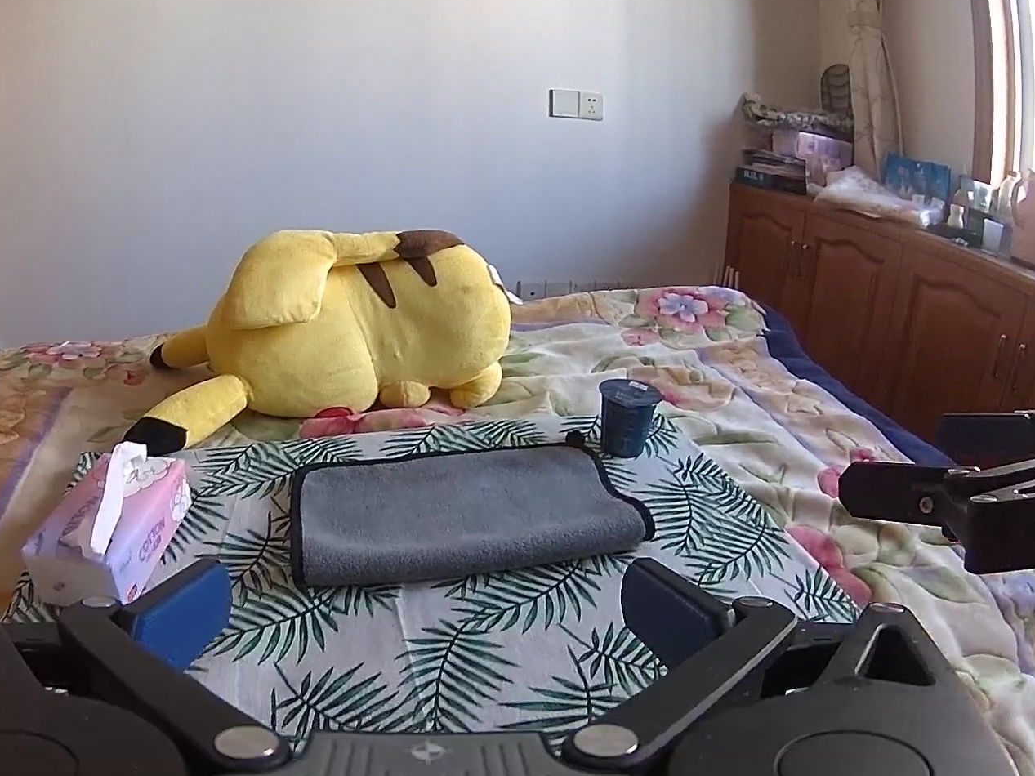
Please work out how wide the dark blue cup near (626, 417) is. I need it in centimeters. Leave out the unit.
5.8
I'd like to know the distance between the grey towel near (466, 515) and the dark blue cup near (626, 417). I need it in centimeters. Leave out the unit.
20.5
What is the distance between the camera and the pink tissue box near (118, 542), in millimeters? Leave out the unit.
396
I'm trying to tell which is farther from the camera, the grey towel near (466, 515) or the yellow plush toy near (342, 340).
yellow plush toy
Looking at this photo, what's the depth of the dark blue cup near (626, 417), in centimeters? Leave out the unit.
59.4
